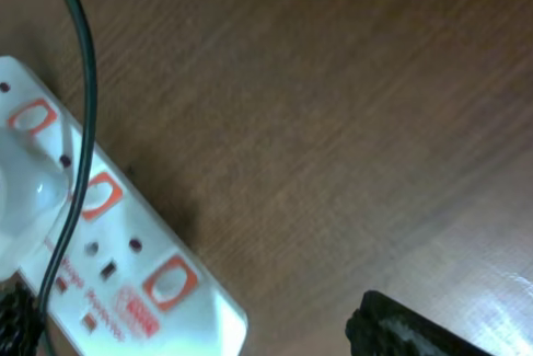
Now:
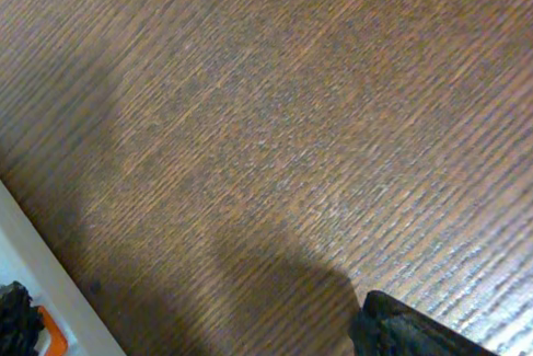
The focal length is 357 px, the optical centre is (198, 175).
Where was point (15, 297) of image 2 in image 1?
on the gripper
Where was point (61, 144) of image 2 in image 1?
[106, 84]
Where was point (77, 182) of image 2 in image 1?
[117, 108]
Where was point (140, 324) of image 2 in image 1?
[160, 191]
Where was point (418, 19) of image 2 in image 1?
[329, 11]
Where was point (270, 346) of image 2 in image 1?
[237, 198]
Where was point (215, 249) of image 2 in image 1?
[206, 146]
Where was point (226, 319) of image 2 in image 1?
[212, 185]
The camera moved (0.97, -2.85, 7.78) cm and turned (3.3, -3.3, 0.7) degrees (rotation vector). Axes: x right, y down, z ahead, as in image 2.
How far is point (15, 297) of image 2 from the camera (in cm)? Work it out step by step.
Match in image 1: it moves with the camera, so can't triangulate
Depth by eye ≈ 8.7 cm
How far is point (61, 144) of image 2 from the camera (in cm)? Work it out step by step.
Match in image 1: (106, 84)
Lens distortion: small
Corrected for the turn = (106, 84) rotated by (-3.3, 3.3, -0.7) degrees = (128, 108)
Disparity in x = 128 - 61 = 67 px
Pixels from centre = 128 - 198 = -70 px
Depth = (focal length × move right - pixels from centre × move ahead) / disparity = (357 × 0.97 - (-70) × 7.78) / 67 = (346.29 - (-544.6)) / 67 = 890.89 / 67 = 13.3 cm
